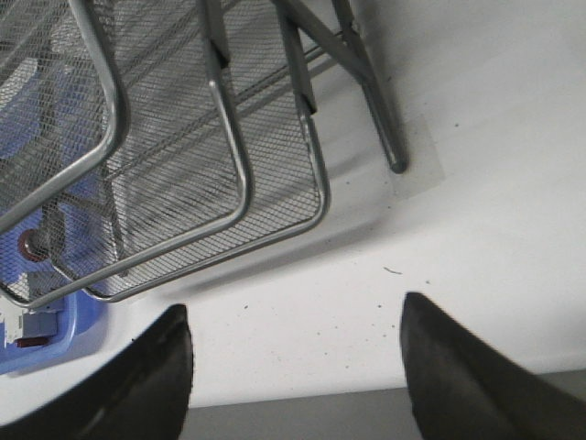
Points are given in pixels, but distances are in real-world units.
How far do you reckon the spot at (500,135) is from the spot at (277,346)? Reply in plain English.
As the crow flies, the spot at (500,135) to the spot at (277,346) is 186 mm.
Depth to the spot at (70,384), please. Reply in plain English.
The estimated depth of the spot at (70,384) from the camera is 460 mm.
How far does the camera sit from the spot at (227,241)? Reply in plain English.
The estimated depth of the spot at (227,241) from the camera is 287 mm.
